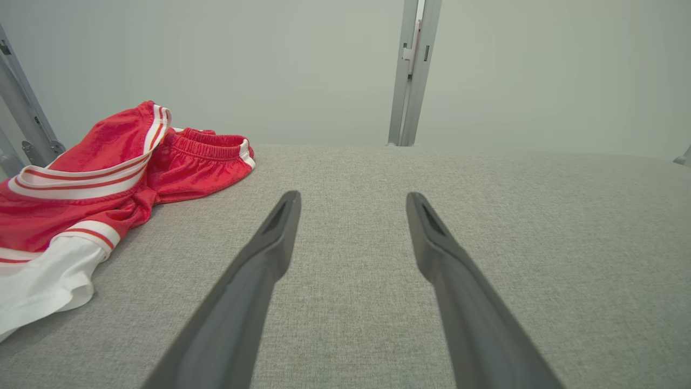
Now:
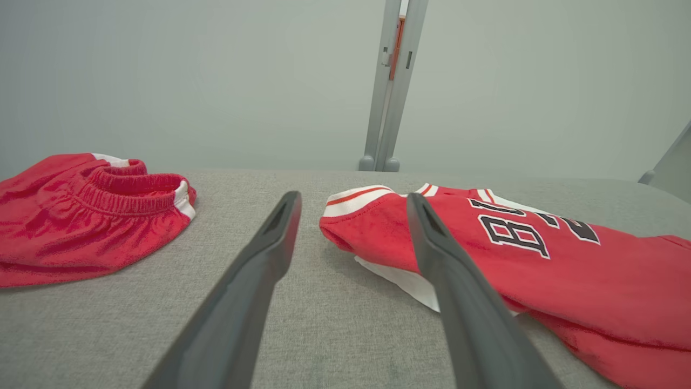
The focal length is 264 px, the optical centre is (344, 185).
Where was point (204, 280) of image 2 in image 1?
[266, 202]
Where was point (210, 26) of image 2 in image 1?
[256, 32]
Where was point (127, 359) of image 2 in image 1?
[218, 242]
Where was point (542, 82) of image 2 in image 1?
[556, 67]
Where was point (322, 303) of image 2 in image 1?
[354, 216]
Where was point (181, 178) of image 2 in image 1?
[243, 138]
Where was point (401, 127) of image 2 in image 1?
[422, 114]
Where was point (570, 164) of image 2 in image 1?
[593, 148]
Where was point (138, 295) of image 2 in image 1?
[221, 210]
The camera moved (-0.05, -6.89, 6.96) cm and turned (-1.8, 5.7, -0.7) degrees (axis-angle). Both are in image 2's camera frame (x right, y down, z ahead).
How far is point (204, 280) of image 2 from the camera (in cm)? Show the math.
Same point in image 1: (266, 202)
Lens distortion: small
Corrected for the turn = (266, 202) rotated by (1.8, -5.7, 0.7) degrees = (236, 193)
Disparity in y = 193 − 280 = -87 px
Pixels from centre = 193 − 185 = 8 px
Depth = (focal length × move down − pixels from centre × move ahead) ÷ disparity = (264 × (-6.89) − 8 × 6.96) ÷ (-87) = (-1818.96 − 55.68) ÷ (-87) = -1874.64 ÷ (-87) = 21.5 cm
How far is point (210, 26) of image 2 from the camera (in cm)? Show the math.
Same point in image 1: (256, 32)
Lens distortion: small
Corrected for the turn = (256, 32) rotated by (1.8, -5.7, 0.7) degrees = (226, 13)
Disparity in x = 226 − 210 = 16 px
Pixels from centre = 226 − 344 = -118 px
Depth = (focal length × move right − pixels from centre × move ahead) ÷ disparity = (264 × (-0.05) − (-118) × 6.96) ÷ 16 = (-13.2 − (-821.28)) ÷ 16 = 808.08 ÷ 16 = 50.5 cm
